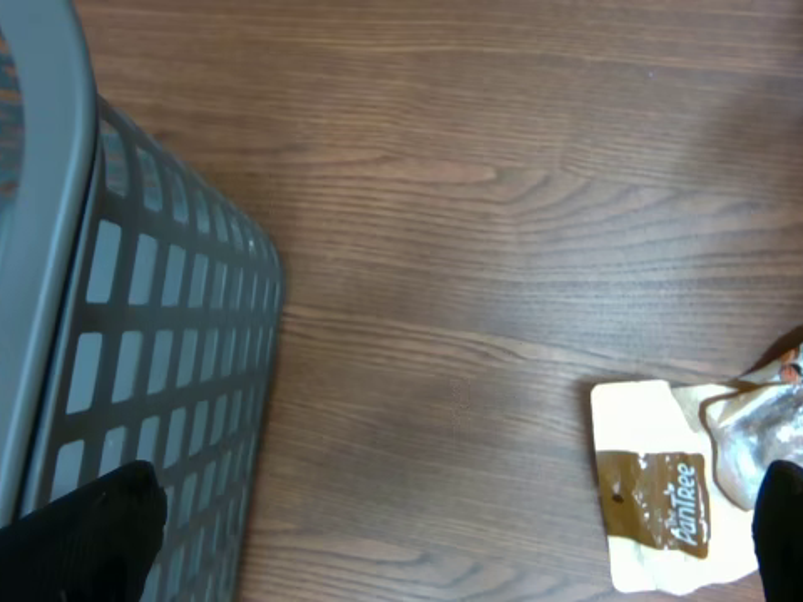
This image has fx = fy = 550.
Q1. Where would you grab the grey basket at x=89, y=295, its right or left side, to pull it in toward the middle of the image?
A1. right

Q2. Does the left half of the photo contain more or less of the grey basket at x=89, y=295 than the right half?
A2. more

